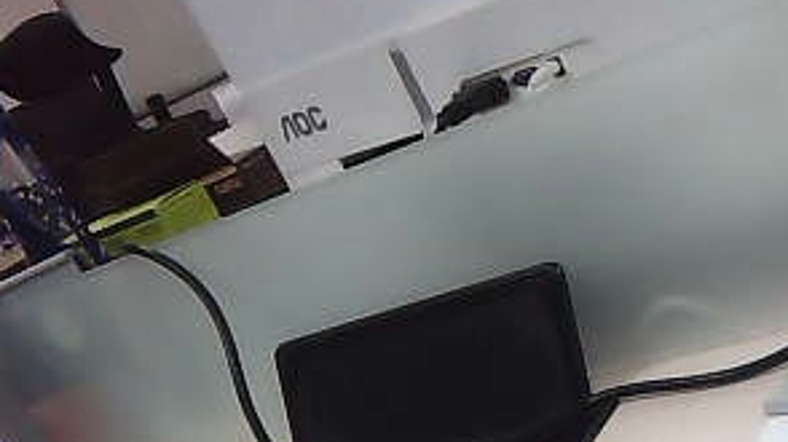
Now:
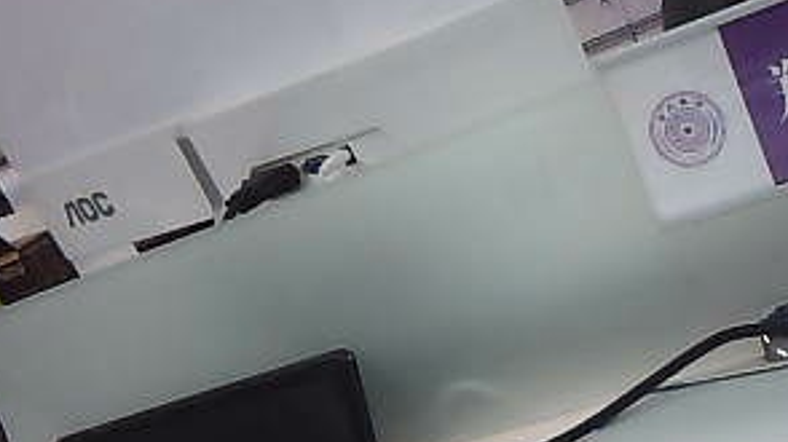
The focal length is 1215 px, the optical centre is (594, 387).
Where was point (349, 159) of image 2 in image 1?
[559, 70]
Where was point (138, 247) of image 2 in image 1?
[345, 163]
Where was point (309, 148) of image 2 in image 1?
[518, 60]
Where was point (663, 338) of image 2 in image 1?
out of view
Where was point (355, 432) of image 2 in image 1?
[562, 345]
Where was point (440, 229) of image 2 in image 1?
[656, 139]
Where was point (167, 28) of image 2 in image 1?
out of view
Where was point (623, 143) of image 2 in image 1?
out of view
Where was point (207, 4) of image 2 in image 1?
out of view
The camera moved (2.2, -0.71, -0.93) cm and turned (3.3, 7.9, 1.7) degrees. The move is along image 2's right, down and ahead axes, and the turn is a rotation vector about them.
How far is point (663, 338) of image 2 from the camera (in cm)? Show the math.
In image 1: out of view, so can't triangulate
Estimated depth ≈ 64.3 cm
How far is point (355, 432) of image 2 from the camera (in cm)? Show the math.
In image 1: (562, 345)
Lens distortion: small
With the camera's turn undone = (562, 345) rotated by (-3.3, -7.9, -1.7) degrees = (392, 419)
Parallax in x = 392 - 355 = 37 px
Pixels from centre = 392 - 594 = -202 px
Depth = (focal length * move right - pixels from centre * move ahead) / parallax = (1215 * 2.2 - (-202) * (-0.93)) / 37 = (2673 - 187.86) / 37 = 2485.14 / 37 = 67.2 cm
